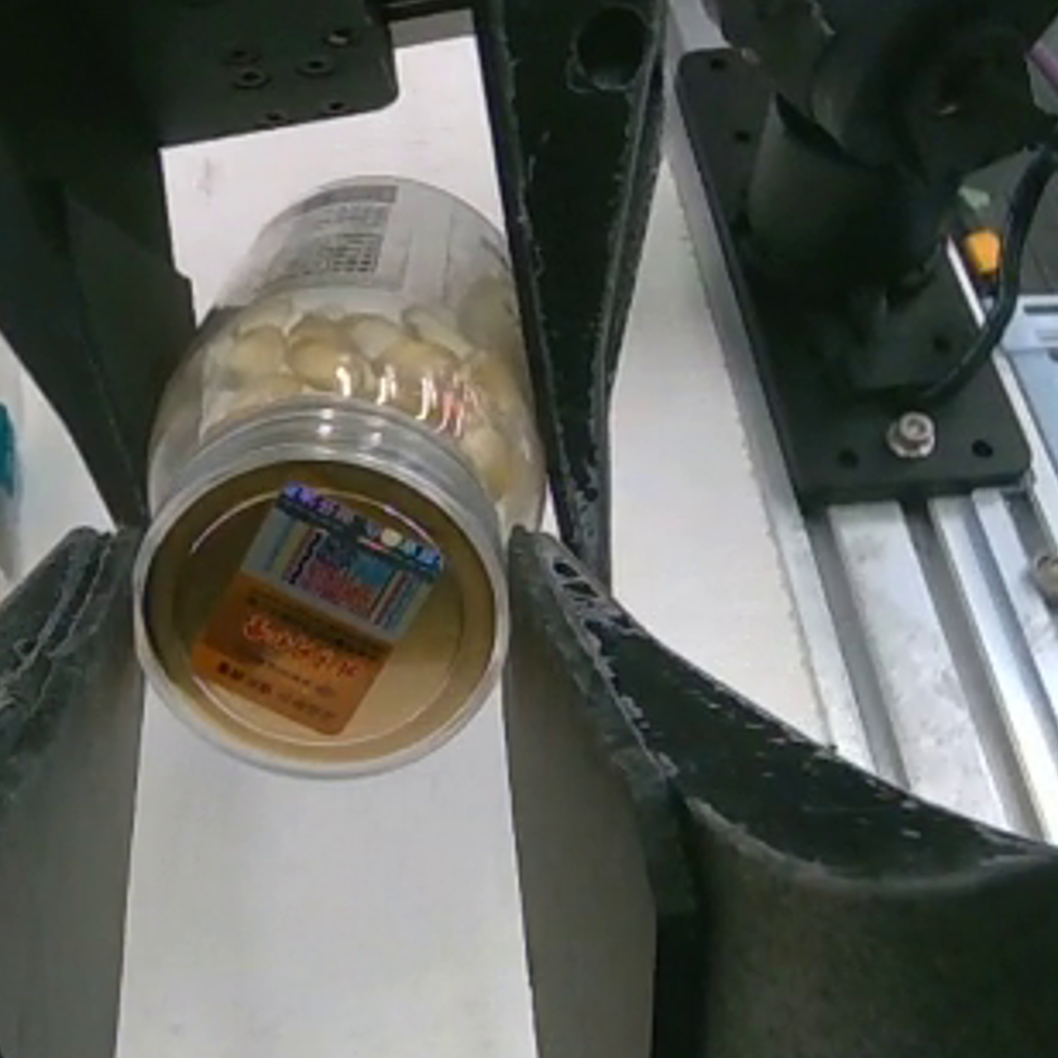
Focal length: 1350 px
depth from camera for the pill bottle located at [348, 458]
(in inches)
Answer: Approximately 5.3 in.
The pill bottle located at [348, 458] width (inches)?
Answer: 1.8 in wide.
